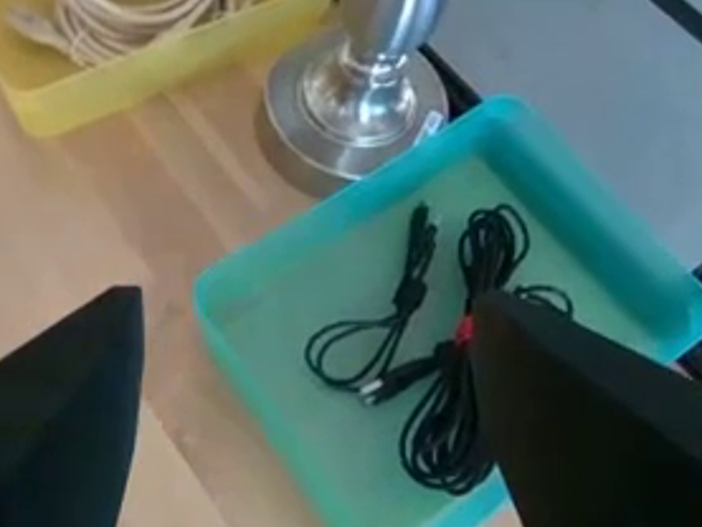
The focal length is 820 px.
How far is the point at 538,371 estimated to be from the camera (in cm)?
9.3

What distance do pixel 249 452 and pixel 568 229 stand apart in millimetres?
249

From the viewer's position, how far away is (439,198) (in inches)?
22.12

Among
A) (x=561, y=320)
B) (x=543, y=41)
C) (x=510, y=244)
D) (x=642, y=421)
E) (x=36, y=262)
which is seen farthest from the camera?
(x=543, y=41)

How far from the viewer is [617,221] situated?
53.1 cm

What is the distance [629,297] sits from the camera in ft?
1.803

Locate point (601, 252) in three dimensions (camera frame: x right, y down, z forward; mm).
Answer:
(156, -9, 548)

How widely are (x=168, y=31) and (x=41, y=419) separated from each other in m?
0.510

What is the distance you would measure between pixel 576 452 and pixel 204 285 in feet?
1.263

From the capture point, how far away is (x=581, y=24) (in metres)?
1.839

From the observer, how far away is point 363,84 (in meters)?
0.516

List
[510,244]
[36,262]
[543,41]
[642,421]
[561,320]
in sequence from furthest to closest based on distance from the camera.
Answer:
[543,41]
[510,244]
[36,262]
[561,320]
[642,421]

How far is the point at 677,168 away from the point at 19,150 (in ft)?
4.854

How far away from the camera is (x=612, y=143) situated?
1.713 meters

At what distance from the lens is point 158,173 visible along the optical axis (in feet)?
1.763

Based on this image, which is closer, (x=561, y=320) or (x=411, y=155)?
(x=561, y=320)

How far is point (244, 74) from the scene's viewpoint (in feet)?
1.915

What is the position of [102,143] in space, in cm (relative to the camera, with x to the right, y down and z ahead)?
(-16.9, -8.1, 53.8)

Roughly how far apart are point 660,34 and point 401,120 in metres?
1.531

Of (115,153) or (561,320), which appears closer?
(561,320)

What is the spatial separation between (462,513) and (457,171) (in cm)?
22.7

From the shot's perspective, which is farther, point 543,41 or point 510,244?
point 543,41

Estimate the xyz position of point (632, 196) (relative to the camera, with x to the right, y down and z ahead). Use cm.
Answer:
(53.6, -13.4, 166.8)
